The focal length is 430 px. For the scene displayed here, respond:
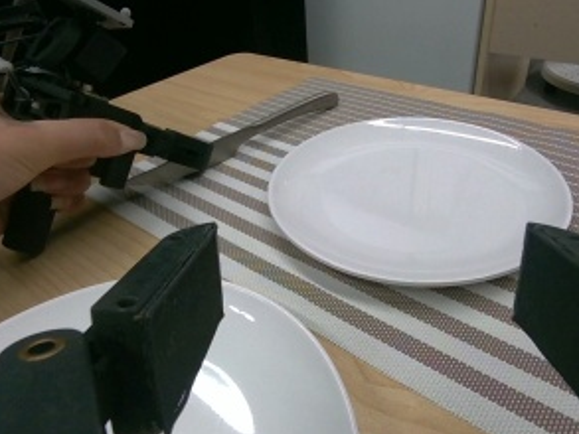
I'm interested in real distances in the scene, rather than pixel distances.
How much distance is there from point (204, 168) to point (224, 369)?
0.652 feet

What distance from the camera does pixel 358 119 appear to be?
421 mm

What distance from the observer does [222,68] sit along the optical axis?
1.941 feet

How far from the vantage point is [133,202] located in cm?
34.6

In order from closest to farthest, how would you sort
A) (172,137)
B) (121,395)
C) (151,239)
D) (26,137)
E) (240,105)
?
(121,395), (26,137), (151,239), (172,137), (240,105)

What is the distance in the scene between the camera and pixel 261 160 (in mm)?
374

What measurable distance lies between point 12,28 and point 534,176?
1.194ft

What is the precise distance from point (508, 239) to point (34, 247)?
303 mm

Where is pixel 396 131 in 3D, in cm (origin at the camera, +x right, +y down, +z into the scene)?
(9.2, -7.4, 36.3)

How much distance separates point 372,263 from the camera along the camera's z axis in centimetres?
24.3

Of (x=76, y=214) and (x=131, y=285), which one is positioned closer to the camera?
(x=131, y=285)

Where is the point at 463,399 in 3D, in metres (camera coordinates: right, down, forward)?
(0.077, 0.081, 0.182)

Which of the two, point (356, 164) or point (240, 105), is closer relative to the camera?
point (356, 164)

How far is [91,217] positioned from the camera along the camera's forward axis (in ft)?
1.097

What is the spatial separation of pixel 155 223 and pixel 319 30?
1.600 metres

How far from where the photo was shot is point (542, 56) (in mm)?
1262

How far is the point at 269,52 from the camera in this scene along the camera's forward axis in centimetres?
153.8

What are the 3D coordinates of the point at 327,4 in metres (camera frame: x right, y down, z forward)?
(0.146, -0.808, 1.627)

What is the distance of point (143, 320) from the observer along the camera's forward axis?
0.219 feet

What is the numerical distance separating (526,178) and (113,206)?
309 mm

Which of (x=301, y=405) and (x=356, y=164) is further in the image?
(x=356, y=164)

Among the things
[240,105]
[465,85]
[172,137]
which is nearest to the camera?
[172,137]

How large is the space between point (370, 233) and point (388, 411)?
0.390 ft
